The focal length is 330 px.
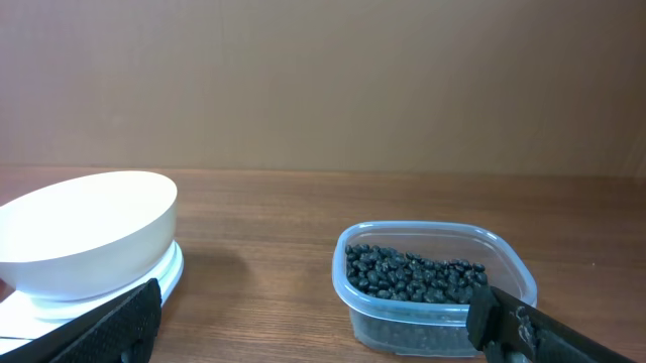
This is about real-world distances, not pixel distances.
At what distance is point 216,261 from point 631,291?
459mm

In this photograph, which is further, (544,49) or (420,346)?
(544,49)

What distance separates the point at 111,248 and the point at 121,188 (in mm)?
147

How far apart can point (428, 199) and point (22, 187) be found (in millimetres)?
734

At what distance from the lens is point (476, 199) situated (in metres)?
0.526

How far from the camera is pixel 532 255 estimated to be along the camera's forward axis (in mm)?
398

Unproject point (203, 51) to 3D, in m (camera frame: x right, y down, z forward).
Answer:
(-0.204, -0.225, 0.570)

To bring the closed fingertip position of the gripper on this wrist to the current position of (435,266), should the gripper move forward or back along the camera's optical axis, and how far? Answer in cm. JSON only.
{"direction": "forward", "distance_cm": 22.0}

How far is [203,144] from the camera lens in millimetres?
647

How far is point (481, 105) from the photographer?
0.565m

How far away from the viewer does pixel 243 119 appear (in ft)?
2.022

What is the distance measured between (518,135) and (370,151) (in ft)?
0.862

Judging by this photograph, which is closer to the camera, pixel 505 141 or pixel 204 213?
pixel 204 213

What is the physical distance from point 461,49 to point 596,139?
295 millimetres

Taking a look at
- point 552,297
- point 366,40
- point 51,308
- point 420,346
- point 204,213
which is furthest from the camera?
point 366,40

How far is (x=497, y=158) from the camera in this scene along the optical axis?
604mm

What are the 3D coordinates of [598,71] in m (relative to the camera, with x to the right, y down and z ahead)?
(0.450, -0.177, 0.524)

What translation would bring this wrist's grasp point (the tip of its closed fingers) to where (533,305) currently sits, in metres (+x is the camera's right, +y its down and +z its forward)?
(0.158, 0.057, 0.144)

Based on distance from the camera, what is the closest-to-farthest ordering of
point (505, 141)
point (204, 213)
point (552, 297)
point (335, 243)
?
point (552, 297), point (335, 243), point (204, 213), point (505, 141)

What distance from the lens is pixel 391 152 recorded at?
61.8 cm

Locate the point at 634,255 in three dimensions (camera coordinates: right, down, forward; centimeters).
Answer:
(38.2, 9.1, 39.5)

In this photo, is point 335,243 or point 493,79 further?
point 493,79

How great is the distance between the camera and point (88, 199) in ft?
1.243

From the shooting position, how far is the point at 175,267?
35.5 cm

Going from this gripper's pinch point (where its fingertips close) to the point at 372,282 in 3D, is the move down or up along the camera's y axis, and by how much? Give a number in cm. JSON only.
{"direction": "down", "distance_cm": 5.3}

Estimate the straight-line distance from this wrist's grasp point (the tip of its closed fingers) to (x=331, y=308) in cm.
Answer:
25.5

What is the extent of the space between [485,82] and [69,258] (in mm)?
602
